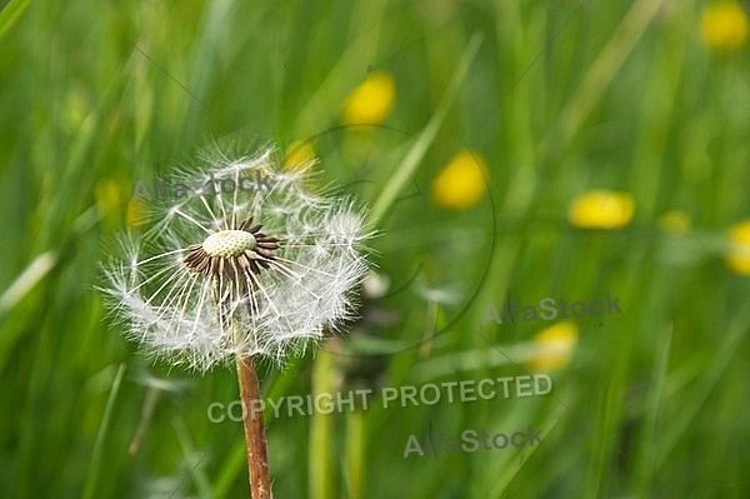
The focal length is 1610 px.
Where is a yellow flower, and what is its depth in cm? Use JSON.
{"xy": [601, 210], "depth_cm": 56.3}
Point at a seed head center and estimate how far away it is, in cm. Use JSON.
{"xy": [229, 243], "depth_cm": 25.5}
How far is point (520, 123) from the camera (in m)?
0.61
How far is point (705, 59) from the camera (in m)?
0.73
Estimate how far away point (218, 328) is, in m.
0.27
